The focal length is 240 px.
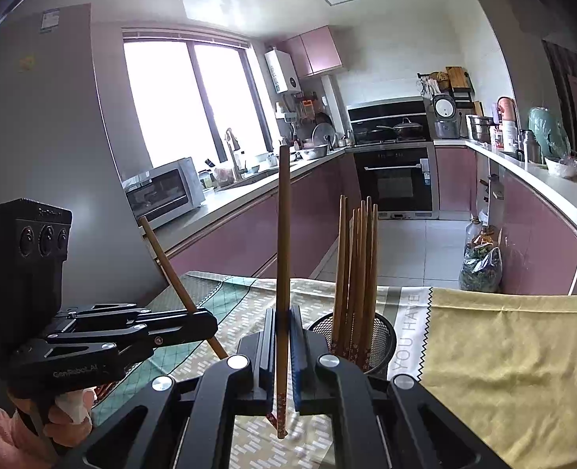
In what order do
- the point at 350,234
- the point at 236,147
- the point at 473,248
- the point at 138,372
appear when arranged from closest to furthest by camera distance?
1. the point at 350,234
2. the point at 138,372
3. the point at 473,248
4. the point at 236,147

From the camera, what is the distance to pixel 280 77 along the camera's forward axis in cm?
221.5

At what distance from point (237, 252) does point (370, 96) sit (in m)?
2.461

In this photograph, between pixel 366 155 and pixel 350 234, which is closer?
pixel 350 234

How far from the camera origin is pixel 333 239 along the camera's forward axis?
2.091 m

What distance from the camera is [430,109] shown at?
202.3cm

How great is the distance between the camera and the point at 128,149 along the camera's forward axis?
1.097 metres

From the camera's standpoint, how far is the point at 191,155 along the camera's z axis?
1630mm

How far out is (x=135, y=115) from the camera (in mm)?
1105

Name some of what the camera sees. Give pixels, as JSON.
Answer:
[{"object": "yellow cloth", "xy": [495, 346]}]

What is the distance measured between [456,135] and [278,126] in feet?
5.961

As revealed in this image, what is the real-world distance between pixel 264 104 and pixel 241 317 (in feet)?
7.938

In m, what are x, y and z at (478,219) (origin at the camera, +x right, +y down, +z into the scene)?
(1.373, -0.146, 1.349)

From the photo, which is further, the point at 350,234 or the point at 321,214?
the point at 321,214

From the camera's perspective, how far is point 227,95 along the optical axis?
1.962 m

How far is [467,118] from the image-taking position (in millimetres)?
1580

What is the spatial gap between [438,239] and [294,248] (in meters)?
1.317

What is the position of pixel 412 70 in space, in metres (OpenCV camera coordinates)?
(1.384, -1.869, 1.986)
